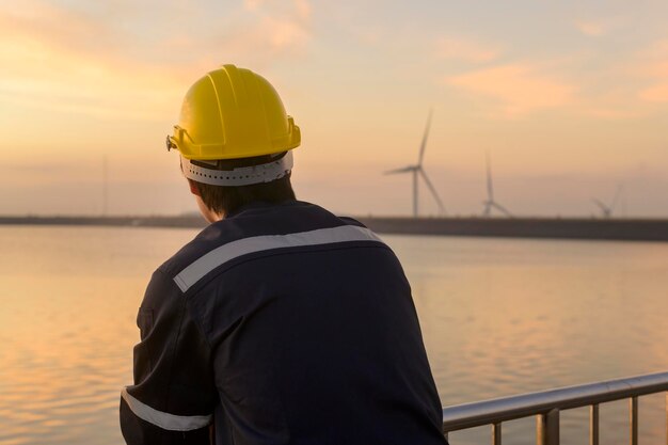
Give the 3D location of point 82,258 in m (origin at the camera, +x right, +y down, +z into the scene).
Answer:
(-21.19, 3.06, 75.44)

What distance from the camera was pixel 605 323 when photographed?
32.2 m

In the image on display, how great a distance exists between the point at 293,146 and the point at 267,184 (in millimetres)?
133

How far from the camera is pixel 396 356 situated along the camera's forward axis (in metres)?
1.82

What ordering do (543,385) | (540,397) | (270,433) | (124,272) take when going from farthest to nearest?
(124,272), (543,385), (540,397), (270,433)

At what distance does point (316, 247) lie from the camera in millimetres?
1778

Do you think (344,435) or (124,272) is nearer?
(344,435)

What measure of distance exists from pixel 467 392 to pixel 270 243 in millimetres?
18124

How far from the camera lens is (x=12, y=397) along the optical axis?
742 inches

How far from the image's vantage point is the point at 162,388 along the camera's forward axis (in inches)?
69.6

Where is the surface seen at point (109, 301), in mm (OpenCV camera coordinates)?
(-9438, 3318, 37594)

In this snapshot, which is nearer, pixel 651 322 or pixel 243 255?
pixel 243 255

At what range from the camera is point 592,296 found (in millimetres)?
42406

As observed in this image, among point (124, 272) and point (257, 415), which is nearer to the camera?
point (257, 415)

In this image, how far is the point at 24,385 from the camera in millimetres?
20641

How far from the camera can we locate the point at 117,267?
61.4 meters

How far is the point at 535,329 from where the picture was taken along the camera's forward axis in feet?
98.2

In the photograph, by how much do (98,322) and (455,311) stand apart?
13.5 m

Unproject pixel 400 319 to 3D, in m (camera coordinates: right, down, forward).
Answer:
(0.14, 0.20, 1.86)

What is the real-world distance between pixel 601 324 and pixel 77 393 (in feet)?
64.6

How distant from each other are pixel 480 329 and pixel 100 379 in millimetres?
13628

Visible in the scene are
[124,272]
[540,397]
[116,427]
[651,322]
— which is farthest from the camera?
[124,272]

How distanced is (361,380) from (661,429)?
14.9m
